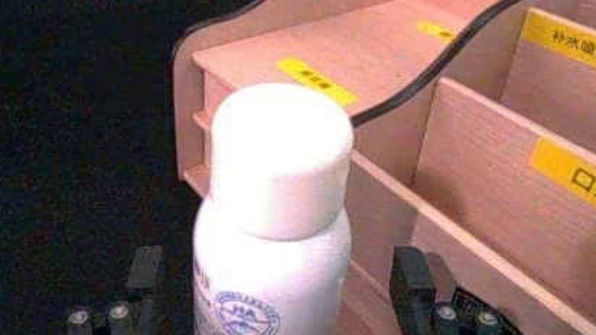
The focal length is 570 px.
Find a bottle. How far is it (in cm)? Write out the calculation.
Location: (273, 234)
Edge pixels: (193, 236), (349, 240)
Apparent size = sqrt((349 - 193)**2 + (240 - 236)**2) = 156 px
Real size ~ 4.1 cm
Depth = focal length * real size / apparent size = 570 * 4.1 / 156 = 15.0 cm
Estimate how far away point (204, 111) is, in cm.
31.9
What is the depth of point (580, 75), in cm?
25.3
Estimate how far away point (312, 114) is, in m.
0.143
